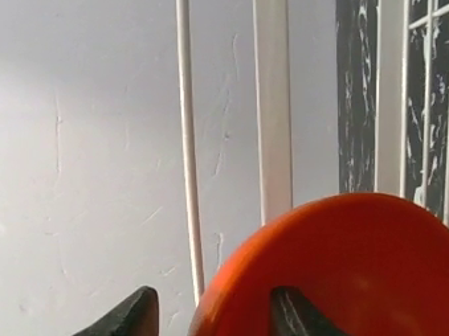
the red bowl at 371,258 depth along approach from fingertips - 1.8 centimetres.
